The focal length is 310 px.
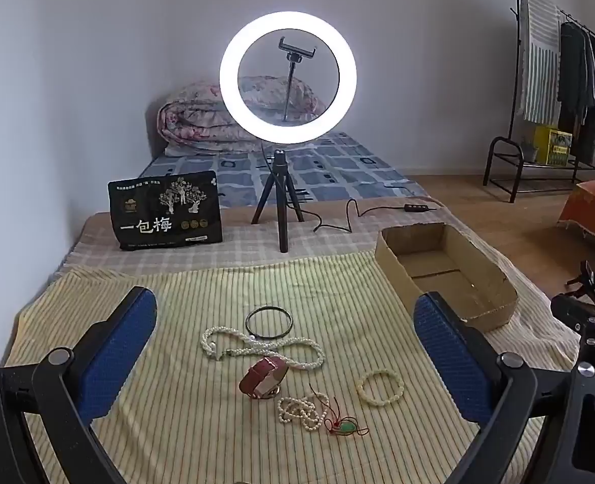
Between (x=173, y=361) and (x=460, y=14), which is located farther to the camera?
(x=460, y=14)

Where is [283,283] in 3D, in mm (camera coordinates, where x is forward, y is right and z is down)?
(543, -24, 72)

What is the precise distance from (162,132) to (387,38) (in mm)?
1426

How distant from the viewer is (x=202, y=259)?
0.594m

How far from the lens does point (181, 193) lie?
60.1cm

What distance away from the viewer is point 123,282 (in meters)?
0.502

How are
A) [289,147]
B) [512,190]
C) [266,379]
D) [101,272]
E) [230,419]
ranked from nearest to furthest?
[230,419] → [266,379] → [101,272] → [289,147] → [512,190]

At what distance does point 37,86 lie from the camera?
38.6 centimetres

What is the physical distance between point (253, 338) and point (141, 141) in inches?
40.24

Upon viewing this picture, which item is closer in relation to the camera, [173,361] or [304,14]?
[173,361]

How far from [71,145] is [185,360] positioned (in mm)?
564

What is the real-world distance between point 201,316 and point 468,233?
0.620m

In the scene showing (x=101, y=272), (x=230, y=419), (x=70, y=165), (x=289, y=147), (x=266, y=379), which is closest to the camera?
(x=230, y=419)

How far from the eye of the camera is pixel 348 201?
84.7cm

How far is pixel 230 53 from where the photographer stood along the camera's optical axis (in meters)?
0.470

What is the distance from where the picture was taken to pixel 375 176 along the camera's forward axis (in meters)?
1.112

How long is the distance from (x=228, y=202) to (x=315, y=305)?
0.459 m

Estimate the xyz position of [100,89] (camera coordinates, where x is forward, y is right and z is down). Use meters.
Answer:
(0.677, -0.562, -0.416)

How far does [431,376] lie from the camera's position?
1.206 feet

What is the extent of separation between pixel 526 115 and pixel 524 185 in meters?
0.607

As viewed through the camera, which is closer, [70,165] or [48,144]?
[48,144]

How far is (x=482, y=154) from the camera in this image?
207.5 cm

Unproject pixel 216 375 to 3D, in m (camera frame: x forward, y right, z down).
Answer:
(0.371, -0.101, 0.177)
